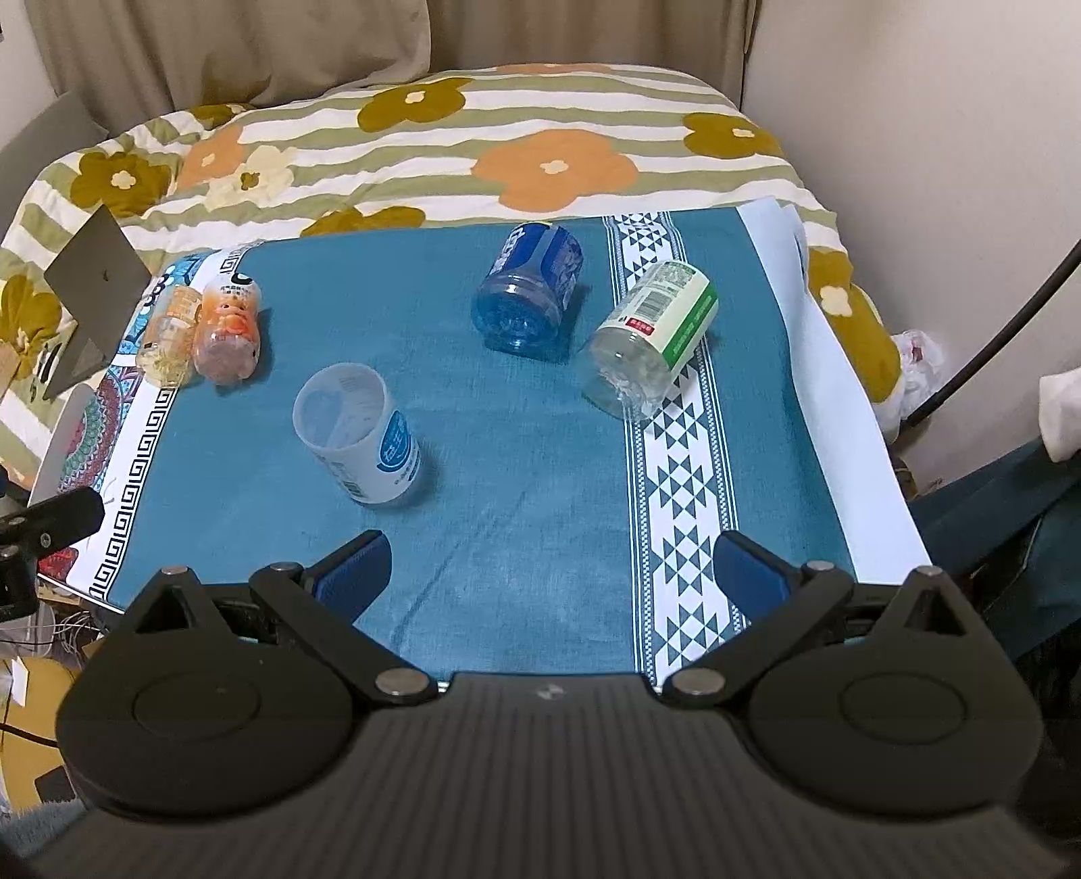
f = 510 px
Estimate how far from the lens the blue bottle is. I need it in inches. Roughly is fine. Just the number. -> 13
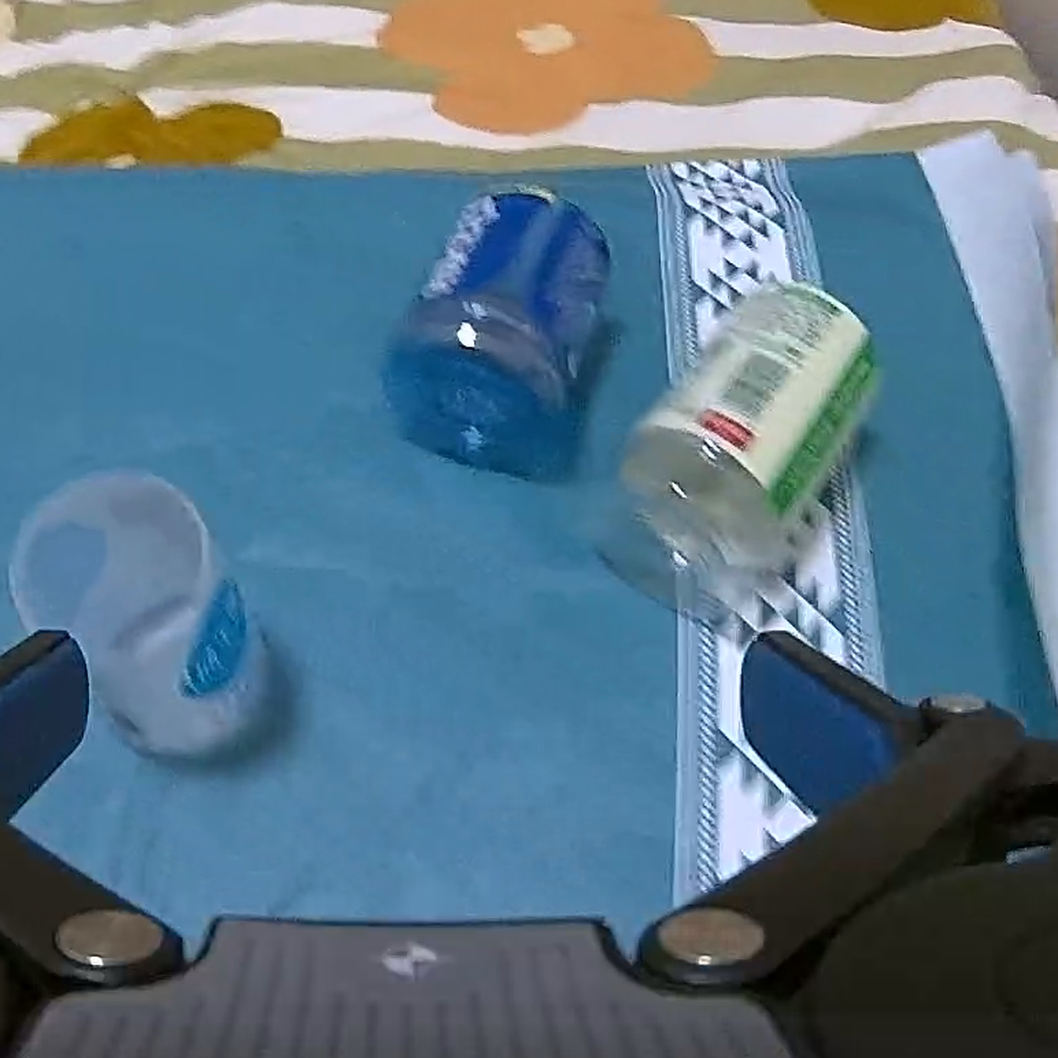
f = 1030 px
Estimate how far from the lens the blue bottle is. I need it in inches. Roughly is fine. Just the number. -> 13
